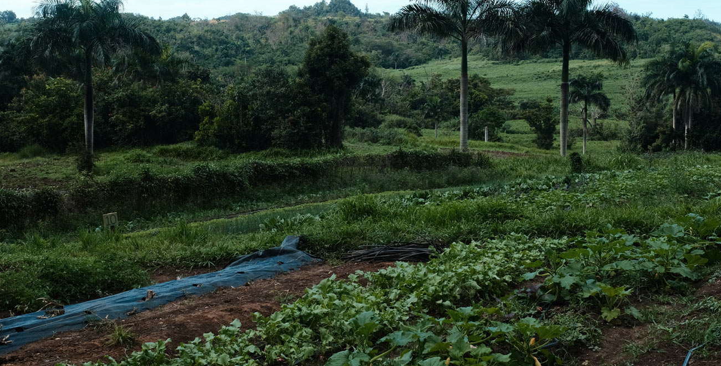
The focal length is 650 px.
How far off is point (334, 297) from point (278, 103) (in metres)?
25.2

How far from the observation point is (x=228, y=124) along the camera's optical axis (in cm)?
3058

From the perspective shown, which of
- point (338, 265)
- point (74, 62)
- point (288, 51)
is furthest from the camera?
point (288, 51)

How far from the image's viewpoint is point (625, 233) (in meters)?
7.34

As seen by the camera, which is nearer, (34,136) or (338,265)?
(338,265)

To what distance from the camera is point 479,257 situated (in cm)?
652

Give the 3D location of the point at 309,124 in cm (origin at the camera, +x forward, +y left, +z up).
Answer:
(2941, 232, 263)

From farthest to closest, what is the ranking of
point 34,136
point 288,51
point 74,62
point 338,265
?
1. point 288,51
2. point 34,136
3. point 74,62
4. point 338,265

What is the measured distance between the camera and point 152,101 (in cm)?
3262

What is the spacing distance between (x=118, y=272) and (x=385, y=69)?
63177 millimetres

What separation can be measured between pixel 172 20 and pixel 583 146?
4825 cm

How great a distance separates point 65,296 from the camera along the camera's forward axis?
6.91 meters

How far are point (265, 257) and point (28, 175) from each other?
1695 cm

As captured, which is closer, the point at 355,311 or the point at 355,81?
the point at 355,311

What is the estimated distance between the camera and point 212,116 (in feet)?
105

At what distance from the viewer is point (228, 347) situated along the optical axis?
4.14 metres

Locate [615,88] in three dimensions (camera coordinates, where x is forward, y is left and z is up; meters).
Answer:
(61.53, -23.77, 8.79)

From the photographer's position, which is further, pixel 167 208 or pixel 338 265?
pixel 167 208

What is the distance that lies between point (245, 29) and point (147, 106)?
48870mm

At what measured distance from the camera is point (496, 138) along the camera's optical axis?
4461cm

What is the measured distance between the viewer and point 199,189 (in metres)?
16.9

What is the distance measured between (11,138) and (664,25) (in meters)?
63.2

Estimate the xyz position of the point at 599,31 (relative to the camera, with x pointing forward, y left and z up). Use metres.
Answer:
(26.21, -9.53, 6.03)
